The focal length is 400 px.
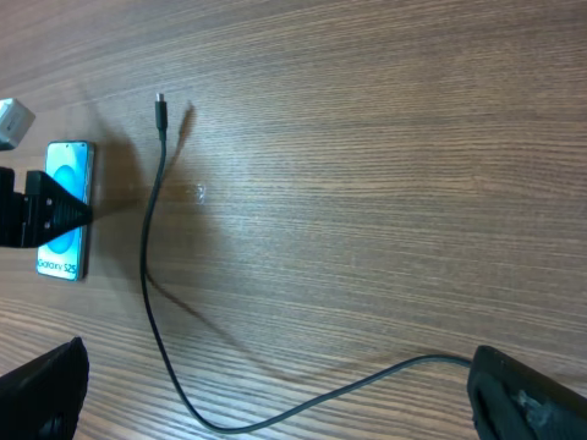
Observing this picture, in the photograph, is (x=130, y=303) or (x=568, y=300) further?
(x=130, y=303)

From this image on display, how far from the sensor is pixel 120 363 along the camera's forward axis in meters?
0.374

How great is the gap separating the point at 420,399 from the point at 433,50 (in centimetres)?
23.8

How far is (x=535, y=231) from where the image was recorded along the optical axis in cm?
24.8

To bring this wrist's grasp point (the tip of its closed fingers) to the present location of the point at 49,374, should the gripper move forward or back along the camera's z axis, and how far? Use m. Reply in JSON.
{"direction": "back", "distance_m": 0.017}

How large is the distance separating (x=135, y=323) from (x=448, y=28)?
356 mm

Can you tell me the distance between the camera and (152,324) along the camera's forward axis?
1.179 ft

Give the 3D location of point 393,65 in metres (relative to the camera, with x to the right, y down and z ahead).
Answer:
(0.071, -0.111, 0.287)

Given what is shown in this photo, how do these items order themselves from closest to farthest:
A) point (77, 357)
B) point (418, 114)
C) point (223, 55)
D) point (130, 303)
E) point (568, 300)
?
point (77, 357) → point (568, 300) → point (418, 114) → point (223, 55) → point (130, 303)

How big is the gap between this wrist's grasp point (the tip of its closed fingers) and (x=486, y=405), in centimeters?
4.7

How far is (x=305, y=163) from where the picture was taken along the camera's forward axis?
12.20 inches

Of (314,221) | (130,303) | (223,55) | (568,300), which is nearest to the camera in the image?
(568,300)

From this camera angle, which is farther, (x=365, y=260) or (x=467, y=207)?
(x=365, y=260)

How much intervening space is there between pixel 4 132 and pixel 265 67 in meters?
0.230

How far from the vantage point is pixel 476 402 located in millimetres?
94

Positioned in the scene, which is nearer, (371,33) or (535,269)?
(535,269)

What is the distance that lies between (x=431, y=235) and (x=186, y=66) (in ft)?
0.856

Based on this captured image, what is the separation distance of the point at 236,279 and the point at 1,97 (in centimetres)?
40.3

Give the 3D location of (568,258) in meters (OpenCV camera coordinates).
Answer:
(0.163, 0.023, 0.241)

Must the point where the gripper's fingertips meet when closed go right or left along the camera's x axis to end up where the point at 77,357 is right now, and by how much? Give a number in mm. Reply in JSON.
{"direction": "left", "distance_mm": 46}

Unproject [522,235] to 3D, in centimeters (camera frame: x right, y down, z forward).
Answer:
(14.2, 0.9, 25.0)

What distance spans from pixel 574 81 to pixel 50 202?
15.97 inches

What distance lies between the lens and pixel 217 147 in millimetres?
343

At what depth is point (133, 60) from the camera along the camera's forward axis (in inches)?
15.30

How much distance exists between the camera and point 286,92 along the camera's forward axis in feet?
1.048

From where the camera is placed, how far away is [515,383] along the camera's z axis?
7.9 cm

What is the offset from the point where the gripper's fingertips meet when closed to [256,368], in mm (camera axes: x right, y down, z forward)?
(-26, 84, 222)
